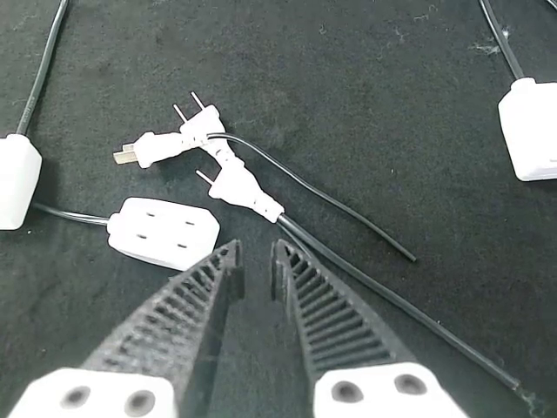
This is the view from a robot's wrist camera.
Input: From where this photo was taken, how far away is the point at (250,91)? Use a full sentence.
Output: In this image, the depth of the point at (250,91) is roughly 24.7 cm.
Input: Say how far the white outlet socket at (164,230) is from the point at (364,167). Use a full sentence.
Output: Measured point to point, the white outlet socket at (164,230) and the point at (364,167) are 11.3 cm apart.
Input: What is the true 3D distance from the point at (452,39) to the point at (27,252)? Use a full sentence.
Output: Measured point to point, the point at (452,39) and the point at (27,252) are 28.2 cm apart.
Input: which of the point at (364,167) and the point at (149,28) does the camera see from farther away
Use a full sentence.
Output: For the point at (364,167) versus the point at (149,28), the deeper object is the point at (149,28).
